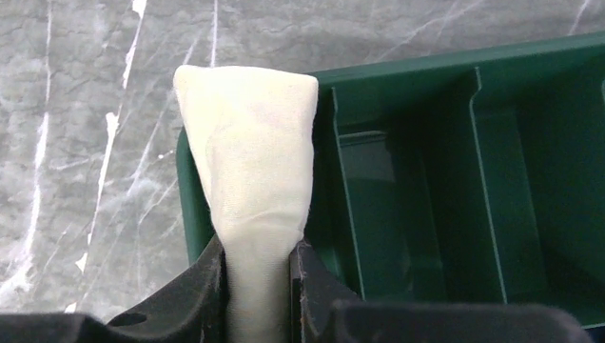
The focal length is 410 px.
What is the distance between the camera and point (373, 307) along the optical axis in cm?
3.8

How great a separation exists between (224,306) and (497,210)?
7.45 inches

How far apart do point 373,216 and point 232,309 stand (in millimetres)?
138

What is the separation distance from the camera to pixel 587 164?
19.7 centimetres

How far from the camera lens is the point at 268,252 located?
0.391ft

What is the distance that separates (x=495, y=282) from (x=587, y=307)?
0.181 feet

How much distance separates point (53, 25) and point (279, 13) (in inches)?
5.33

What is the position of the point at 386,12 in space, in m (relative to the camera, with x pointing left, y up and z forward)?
(-0.051, 0.095, 0.256)

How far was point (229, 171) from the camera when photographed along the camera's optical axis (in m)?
0.125

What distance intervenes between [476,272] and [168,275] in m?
0.163

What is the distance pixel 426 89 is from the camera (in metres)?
0.191

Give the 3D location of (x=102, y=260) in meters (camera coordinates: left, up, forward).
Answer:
(0.116, -0.051, 0.230)

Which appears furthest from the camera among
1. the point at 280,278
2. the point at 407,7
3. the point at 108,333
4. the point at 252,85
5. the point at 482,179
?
the point at 407,7

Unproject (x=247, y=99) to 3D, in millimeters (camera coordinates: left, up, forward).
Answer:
(18, 23, 134)

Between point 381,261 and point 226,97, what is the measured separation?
144mm

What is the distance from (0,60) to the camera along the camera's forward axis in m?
0.239

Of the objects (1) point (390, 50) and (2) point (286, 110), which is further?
(1) point (390, 50)

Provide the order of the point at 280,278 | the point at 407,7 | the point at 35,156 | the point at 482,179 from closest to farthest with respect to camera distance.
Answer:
the point at 280,278 < the point at 482,179 < the point at 35,156 < the point at 407,7

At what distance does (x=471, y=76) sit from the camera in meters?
0.175

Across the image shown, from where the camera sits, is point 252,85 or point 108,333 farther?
point 252,85

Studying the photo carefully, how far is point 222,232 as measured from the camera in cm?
12.2

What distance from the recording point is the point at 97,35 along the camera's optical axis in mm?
244
